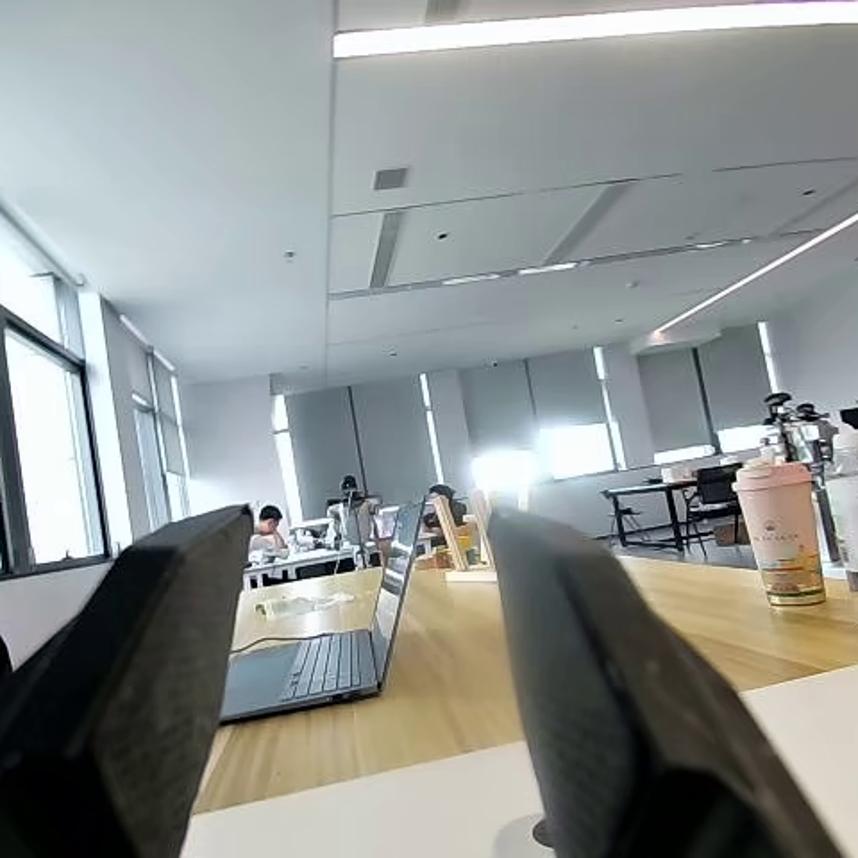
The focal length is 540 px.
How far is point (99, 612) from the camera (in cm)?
6.3
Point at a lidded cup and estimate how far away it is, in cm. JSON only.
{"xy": [785, 531], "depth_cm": 58.8}
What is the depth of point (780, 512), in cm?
58.8
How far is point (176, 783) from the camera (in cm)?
6.8
